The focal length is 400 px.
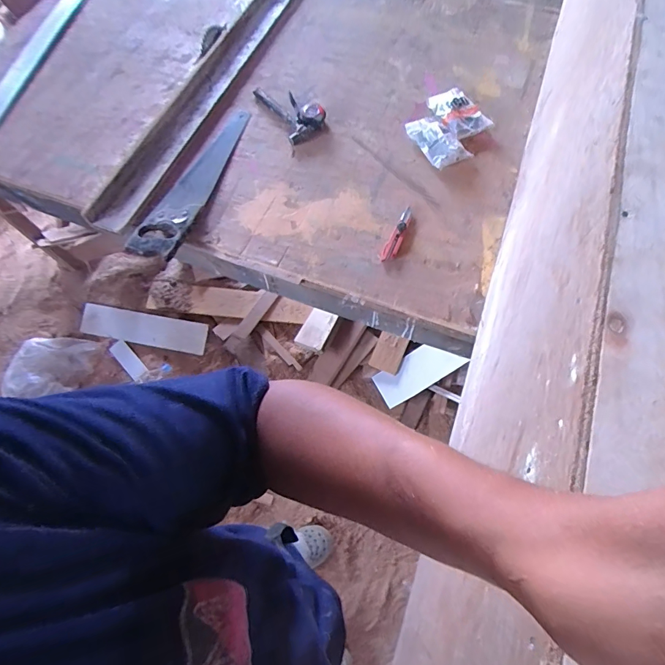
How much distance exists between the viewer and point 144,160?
107.6 centimetres

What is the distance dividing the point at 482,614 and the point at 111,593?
30.7 cm

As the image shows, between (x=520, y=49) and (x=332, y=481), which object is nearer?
(x=332, y=481)

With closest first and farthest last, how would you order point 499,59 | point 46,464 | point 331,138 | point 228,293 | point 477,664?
point 46,464 < point 477,664 < point 331,138 < point 499,59 < point 228,293

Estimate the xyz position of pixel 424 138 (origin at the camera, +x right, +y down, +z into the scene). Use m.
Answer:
(0.243, -0.512, 1.063)

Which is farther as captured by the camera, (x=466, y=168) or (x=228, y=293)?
(x=228, y=293)

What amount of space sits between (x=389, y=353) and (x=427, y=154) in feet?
2.54

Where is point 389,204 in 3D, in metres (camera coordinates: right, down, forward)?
(0.141, -0.317, 1.002)

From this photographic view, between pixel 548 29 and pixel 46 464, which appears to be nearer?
pixel 46 464

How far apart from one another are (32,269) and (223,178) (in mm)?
1510

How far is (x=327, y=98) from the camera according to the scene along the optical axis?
122.6 cm

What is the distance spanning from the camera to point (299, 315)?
1.75 metres

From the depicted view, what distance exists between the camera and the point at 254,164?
1094mm

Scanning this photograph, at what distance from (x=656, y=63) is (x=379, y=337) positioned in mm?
1211

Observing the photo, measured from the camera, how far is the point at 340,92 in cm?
122.2

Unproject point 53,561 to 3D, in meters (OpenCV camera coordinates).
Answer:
(-0.134, 0.110, 0.194)

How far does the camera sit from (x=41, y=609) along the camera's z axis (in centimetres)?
18.2

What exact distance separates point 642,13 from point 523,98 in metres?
0.77

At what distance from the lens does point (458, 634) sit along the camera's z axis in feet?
1.29

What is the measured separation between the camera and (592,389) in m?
0.31

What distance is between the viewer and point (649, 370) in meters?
0.31

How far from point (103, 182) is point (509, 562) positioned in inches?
49.10

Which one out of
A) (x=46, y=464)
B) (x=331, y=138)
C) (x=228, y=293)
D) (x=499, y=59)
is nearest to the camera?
(x=46, y=464)
